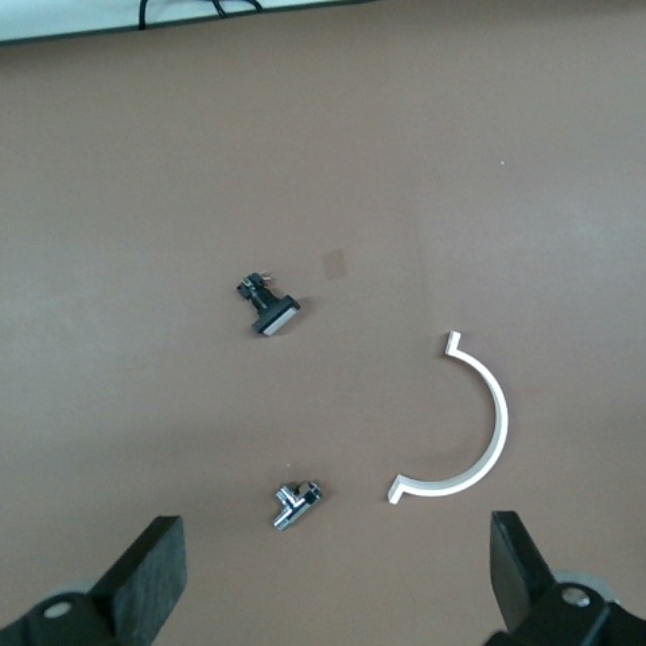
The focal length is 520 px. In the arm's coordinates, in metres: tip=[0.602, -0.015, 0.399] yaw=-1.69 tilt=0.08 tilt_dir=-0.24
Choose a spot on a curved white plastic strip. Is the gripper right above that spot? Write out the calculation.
Curved white plastic strip: at (403, 485)
Going straight down, the gripper lands at: (361, 380)
Error right in the picture ≈ 0.042 m
Error up in the picture ≈ -0.109 m
Picture right, in the arm's axes = (cos(yaw), sin(yaw)) = (cos(-1.69), sin(-1.69)) = (-0.119, -0.993)
Picture up, in the arm's axes = (-sin(yaw), cos(yaw)) = (0.993, -0.119)
Move = error right × picture right + error up × picture up = 0.042 × (-0.119, -0.993) + (-0.109) × (0.993, -0.119) = (-0.113, -0.029) m
Goal = tip + move = (0.602, -0.015) + (-0.113, -0.029) = (0.489, -0.044) m
Distance to move = √((-0.113)² + (-0.029)²) = 0.117 m
Lined up (within 0.02 m)? 0.117 ≥ 0.02, so no
